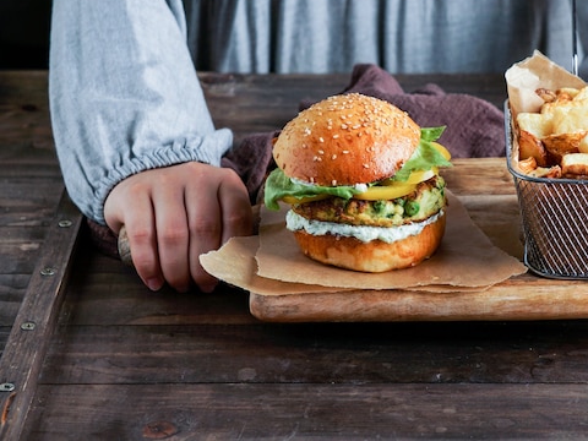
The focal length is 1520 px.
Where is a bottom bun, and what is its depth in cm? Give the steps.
Position in the image: (373, 249)
Edge pixels: (304, 252), (439, 245)
Apparent size = √((439 − 304)² + (252 − 245)²) = 135 px
Real size ≈ 8.2 cm
Depth = focal length × real size / apparent size = 1520 × 8.2 / 135 = 92.3 cm
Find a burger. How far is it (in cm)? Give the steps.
Position in the image: (360, 184)
Edge pixels: (289, 123), (436, 248)
Apparent size = √((436 − 289)² + (248 − 123)²) = 193 px
Real size ≈ 11.7 cm
Depth = focal length × real size / apparent size = 1520 × 11.7 / 193 = 92.1 cm
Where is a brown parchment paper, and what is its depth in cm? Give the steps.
Position in the image: (308, 275)
Edge pixels: (202, 265), (518, 260)
Apparent size = √((518 − 202)² + (265 − 260)²) = 316 px
Real size ≈ 19.4 cm
Depth = focal length × real size / apparent size = 1520 × 19.4 / 316 = 93.3 cm
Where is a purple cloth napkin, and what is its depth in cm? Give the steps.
Position in the image: (375, 82)
Edge pixels: (88, 222), (500, 82)
Apparent size = √((500 − 88)² + (222 − 82)²) = 435 px
Real size ≈ 32.9 cm
Depth = focal length × real size / apparent size = 1520 × 32.9 / 435 = 115.0 cm
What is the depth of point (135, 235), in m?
0.968
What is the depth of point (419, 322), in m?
0.929
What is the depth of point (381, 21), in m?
1.449
